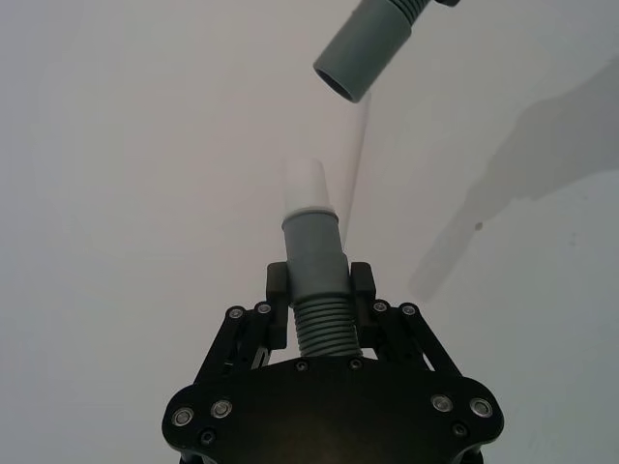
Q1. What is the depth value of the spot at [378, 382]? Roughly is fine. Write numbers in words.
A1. one hundred three millimetres

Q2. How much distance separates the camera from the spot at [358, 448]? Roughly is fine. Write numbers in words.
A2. eighty-five millimetres

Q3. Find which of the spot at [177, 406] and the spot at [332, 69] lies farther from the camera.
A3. the spot at [332, 69]

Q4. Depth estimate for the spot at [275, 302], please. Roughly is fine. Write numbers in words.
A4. one hundred forty-six millimetres

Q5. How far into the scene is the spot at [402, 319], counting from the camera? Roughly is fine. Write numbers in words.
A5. one hundred forty-one millimetres

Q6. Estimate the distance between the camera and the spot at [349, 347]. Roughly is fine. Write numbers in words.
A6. one hundred thirty-nine millimetres

